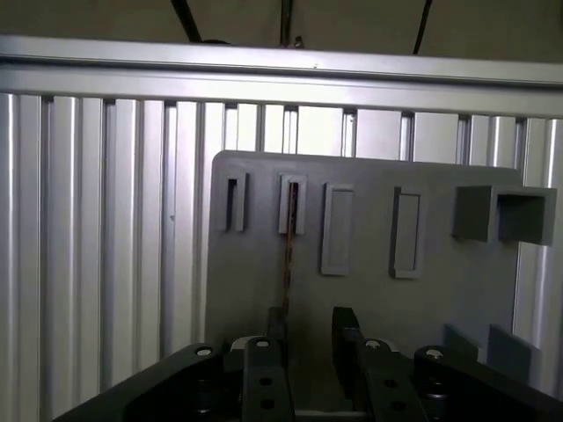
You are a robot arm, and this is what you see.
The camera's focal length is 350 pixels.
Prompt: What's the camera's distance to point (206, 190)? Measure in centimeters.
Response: 22.9 cm from the camera.

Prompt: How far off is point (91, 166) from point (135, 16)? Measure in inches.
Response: Roughly 38.5 in.

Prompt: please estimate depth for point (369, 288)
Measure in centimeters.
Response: Estimated at 22.8 cm.

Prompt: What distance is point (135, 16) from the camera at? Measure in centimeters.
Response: About 98.7 cm.

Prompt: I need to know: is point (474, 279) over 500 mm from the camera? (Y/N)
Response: N

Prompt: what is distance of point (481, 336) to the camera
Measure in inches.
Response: It's 9.2 in away.

